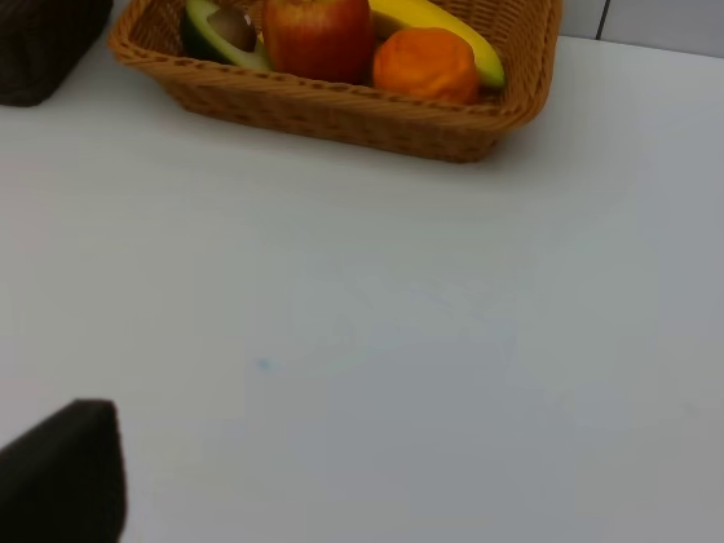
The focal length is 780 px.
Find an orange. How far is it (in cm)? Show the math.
Location: (428, 63)
Opposite edges: (376, 54), (476, 70)
Size in the image = sqrt((476 - 376)^2 + (70 - 54)^2) = 101 px
Actual size: about 7.0 cm
Distance = focal length * actual size / size in the image = 780 * 7.0 / 101 = 54.1 cm
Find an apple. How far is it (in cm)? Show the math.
Location: (319, 35)
Opposite edges: (262, 21), (373, 32)
Size in the image = sqrt((373 - 262)^2 + (32 - 21)^2) = 112 px
Actual size: about 7.7 cm
Distance = focal length * actual size / size in the image = 780 * 7.7 / 112 = 53.6 cm
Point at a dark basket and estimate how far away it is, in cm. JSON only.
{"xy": [49, 20], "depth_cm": 53.5}
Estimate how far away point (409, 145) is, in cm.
54.8
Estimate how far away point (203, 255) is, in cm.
49.0
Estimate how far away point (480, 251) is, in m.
0.506
